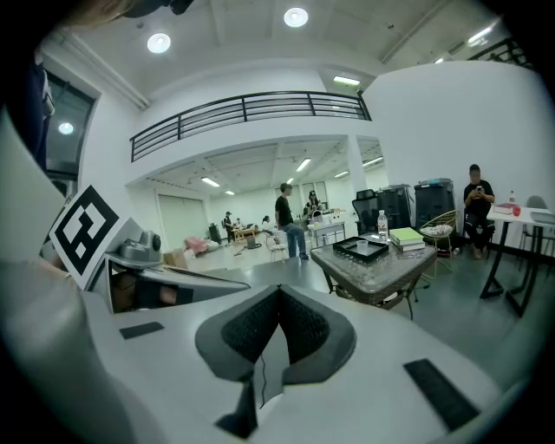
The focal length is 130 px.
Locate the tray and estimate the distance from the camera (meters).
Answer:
(352, 251), 0.715 meters

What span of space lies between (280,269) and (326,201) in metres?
4.356

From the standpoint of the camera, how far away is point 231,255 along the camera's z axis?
4.178m

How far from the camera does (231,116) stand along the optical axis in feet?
7.576

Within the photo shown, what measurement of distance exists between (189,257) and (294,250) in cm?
385.4

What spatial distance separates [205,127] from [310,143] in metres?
2.594

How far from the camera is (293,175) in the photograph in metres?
5.332

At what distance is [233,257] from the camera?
13.076 ft

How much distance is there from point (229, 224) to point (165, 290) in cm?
571.6

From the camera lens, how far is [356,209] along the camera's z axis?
2026 millimetres

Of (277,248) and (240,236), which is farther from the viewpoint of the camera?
(240,236)

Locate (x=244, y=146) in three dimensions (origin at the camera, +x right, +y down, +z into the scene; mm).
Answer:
(-703, -1564, 2479)

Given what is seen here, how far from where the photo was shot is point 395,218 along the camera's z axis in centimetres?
152.1

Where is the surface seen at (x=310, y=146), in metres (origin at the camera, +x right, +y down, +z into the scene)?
(0.910, -2.131, 3.384)

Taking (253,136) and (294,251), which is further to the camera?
(294,251)

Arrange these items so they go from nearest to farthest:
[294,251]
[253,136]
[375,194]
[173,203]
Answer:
1. [375,194]
2. [253,136]
3. [294,251]
4. [173,203]

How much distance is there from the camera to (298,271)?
1952 millimetres

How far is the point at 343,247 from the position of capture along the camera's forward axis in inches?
31.17
